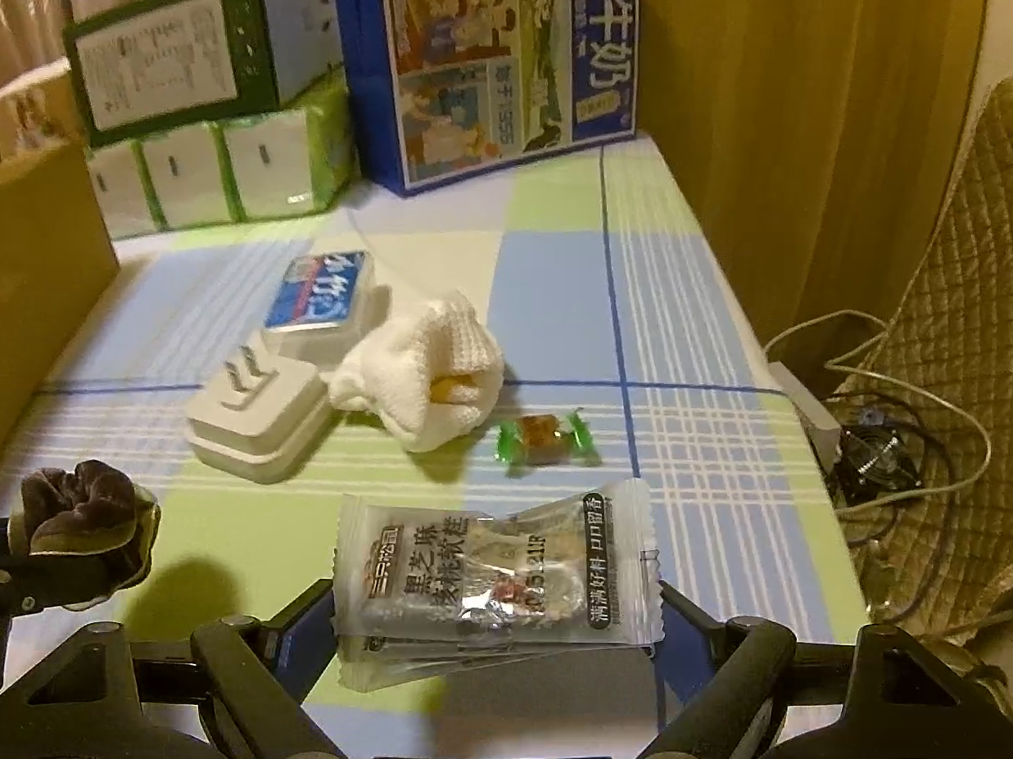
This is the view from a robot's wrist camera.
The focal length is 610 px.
How wide does the hand have to open to take the small green-edged snack at 540,436?
[A] 0.076 m
[B] 0.041 m
[C] 0.012 m
[D] 0.022 m
=> [D]
Straight-line distance, the small green-edged snack at 540,436 to the blue milk carton box at 490,48?
[A] 0.587 m
[B] 0.368 m
[C] 0.936 m
[D] 1.491 m
=> [B]
What's your best estimate of how long the small green-edged snack at 540,436 is?
[A] 0.019 m
[B] 0.009 m
[C] 0.041 m
=> [C]
